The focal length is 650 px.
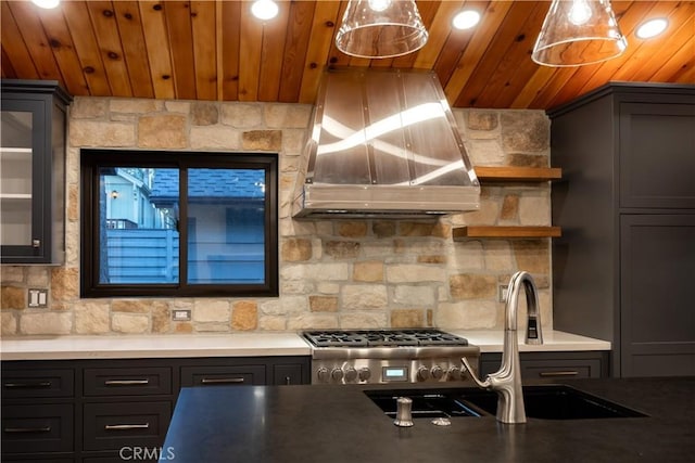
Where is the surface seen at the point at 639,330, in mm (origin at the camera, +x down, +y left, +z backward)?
(544, -1606, -3568)

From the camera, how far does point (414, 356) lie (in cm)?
341

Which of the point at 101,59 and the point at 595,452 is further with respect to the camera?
the point at 101,59

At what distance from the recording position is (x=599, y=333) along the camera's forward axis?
3666 millimetres

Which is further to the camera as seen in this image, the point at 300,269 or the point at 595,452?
the point at 300,269

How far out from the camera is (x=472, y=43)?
3.55m

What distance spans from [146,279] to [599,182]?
2764 mm

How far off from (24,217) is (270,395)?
2.12m

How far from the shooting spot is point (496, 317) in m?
4.18

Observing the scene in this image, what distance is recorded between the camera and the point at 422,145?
11.7 feet

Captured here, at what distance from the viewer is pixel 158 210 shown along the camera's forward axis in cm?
408

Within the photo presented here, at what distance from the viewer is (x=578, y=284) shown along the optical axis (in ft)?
12.8

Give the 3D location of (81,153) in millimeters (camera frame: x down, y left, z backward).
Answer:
(-469, 1594, -3891)

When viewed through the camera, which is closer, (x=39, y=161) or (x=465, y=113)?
(x=39, y=161)

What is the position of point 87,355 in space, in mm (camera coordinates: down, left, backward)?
(615, 1292, -3219)

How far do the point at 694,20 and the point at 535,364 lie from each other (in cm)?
200

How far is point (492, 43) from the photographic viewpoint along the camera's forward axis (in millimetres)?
3549

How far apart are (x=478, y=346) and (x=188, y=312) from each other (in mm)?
1724

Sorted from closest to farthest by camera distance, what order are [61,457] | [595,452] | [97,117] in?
1. [595,452]
2. [61,457]
3. [97,117]

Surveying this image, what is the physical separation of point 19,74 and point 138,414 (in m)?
1.98

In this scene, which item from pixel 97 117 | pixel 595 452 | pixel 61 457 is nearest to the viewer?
pixel 595 452

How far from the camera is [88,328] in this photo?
12.5ft

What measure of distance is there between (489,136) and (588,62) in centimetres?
220
